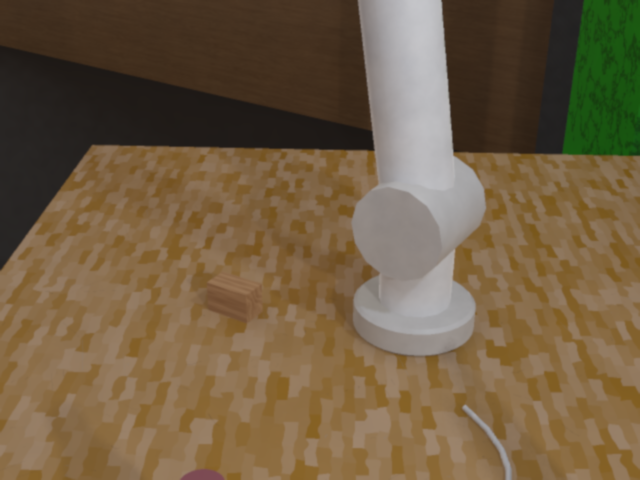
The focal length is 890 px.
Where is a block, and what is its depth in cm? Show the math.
Position in the image: (234, 297)
Opposite edges: (207, 288), (261, 306)
Size in pixels = sqrt((261 - 207)**2 + (306 - 288)**2) = 57 px
Physical size ~ 6.7 cm
Distance from the camera = focal length * physical size / size in pixels = 890 * 6.7 / 57 = 104.6 cm
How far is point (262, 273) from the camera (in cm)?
114.6
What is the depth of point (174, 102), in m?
4.009
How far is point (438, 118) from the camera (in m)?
0.903
